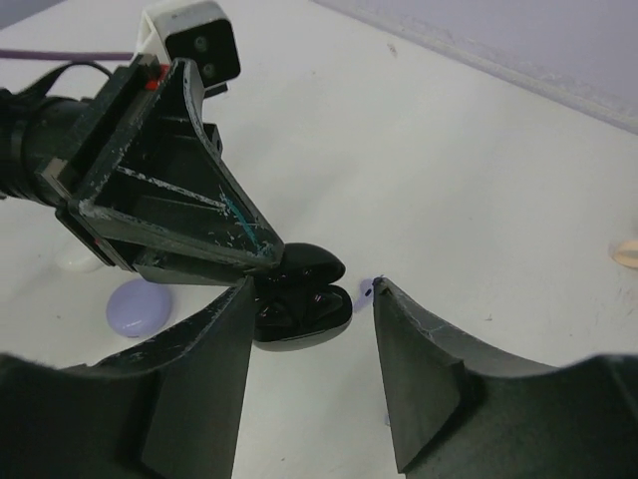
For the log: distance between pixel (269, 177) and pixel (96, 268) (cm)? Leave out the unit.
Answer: 18.6
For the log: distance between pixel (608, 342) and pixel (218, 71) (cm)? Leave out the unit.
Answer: 37.9
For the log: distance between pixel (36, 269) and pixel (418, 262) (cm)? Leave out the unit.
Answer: 34.5
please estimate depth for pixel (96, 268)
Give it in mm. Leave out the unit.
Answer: 342
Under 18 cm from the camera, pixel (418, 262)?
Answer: no
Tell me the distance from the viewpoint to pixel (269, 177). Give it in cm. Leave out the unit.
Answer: 41.2
